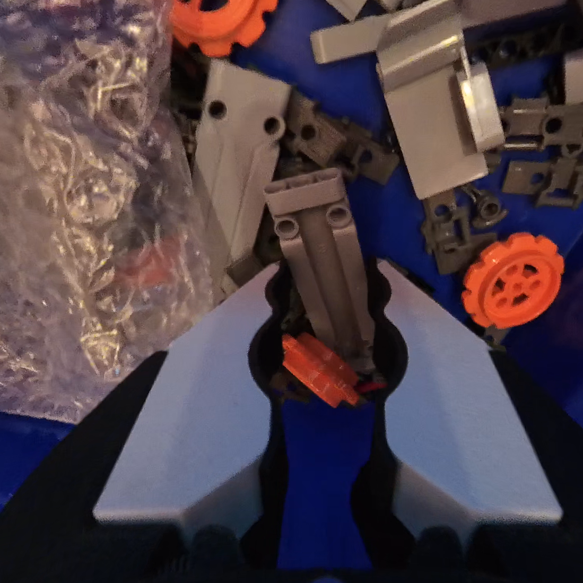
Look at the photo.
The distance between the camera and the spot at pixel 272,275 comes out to twelve centimetres.
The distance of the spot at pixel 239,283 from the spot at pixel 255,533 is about nine centimetres.
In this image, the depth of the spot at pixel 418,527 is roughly seven centimetres.
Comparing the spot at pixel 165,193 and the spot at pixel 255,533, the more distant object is the spot at pixel 255,533.
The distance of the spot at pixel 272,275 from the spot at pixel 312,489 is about ten centimetres.
